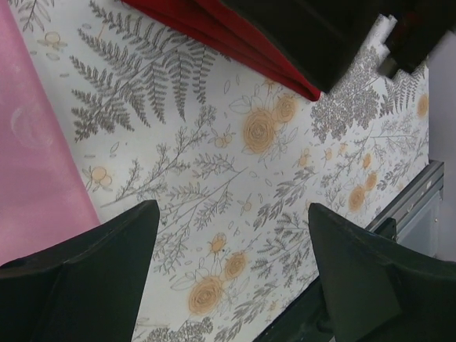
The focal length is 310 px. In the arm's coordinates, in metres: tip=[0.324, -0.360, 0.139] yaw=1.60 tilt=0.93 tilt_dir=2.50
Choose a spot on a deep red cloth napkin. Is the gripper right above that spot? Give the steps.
Deep red cloth napkin: pixel (161, 0)
Where the gripper would land: (138, 172)
Offset right in the image ≈ 0.014 m
Offset up in the image ≈ 0.121 m
Image right, in the arm's axes = (cos(yaw), sin(yaw)) = (cos(1.60), sin(1.60)) = (-0.029, 1.000)
Image up, in the arm's axes = (-sin(yaw), cos(yaw)) = (-1.000, -0.029)
Move = offset right * image right + offset up * image up = 0.014 * (-0.029, 1.000) + 0.121 * (-1.000, -0.029) = (-0.121, 0.010) m
New position = tip + move = (0.324, -0.360) + (-0.121, 0.010) = (0.203, -0.350) m
Distance to move = sqrt((-0.121)^2 + 0.010^2) = 0.121 m
Lined up (within 0.02 m)? 0.121 >= 0.02, so no
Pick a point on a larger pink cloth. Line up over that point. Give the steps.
Larger pink cloth: pixel (41, 207)
Where the gripper would land: (138, 172)
Offset right in the image ≈ -0.067 m
Offset up in the image ≈ -0.014 m
Image right, in the arm's axes = (cos(yaw), sin(yaw)) = (cos(1.60), sin(1.60)) = (-0.029, 1.000)
Image up, in the arm's axes = (-sin(yaw), cos(yaw)) = (-1.000, -0.029)
Move = offset right * image right + offset up * image up = -0.067 * (-0.029, 1.000) + (-0.014) * (-1.000, -0.029) = (0.016, -0.067) m
New position = tip + move = (0.324, -0.360) + (0.016, -0.067) = (0.340, -0.427) m
Distance to move = sqrt(0.016^2 + (-0.067)^2) = 0.069 m
Lined up before the move (within 0.02 m)? 0.069 >= 0.02, so no
